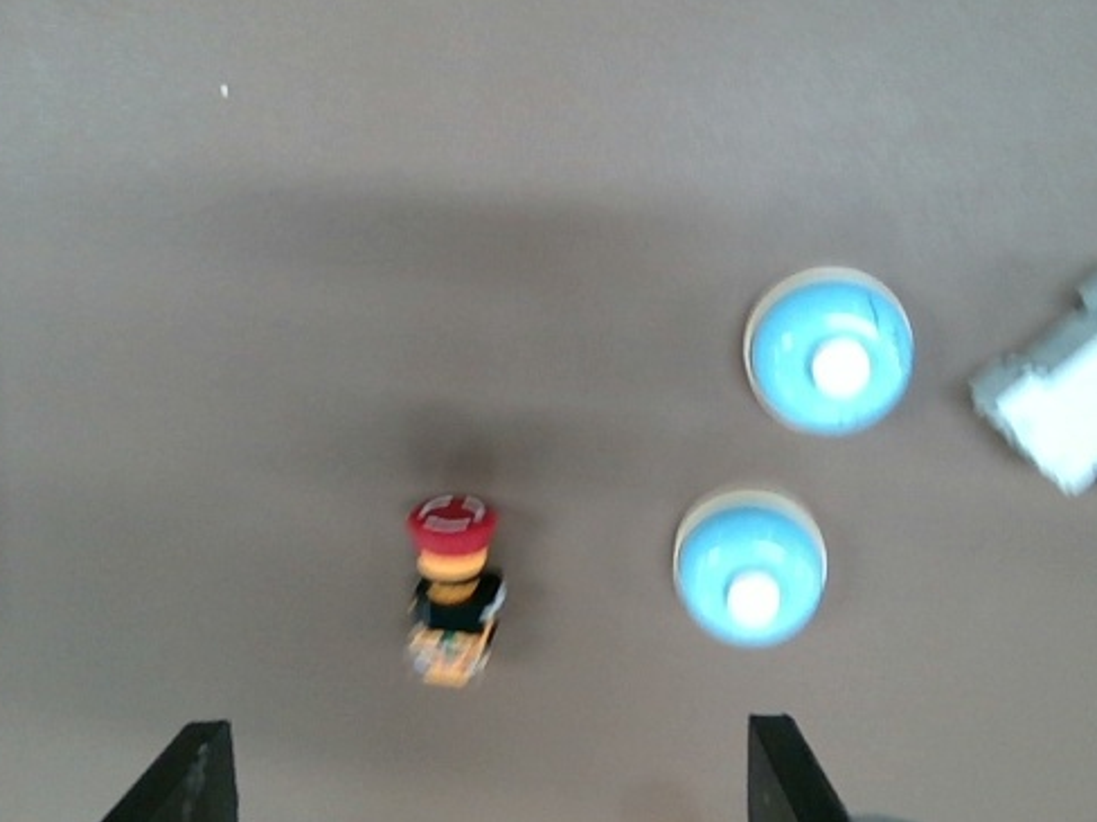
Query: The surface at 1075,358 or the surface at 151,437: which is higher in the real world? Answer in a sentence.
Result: The one that's higher is the surface at 1075,358.
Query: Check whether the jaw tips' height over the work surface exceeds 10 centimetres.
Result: yes
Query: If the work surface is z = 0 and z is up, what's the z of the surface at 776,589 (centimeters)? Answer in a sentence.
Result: Relative to the work surface, the height of the surface at 776,589 is 3.9 centimetres.
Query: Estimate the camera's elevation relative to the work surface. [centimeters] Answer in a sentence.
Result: The lens's height over the work surface is 35.9 centimetres.
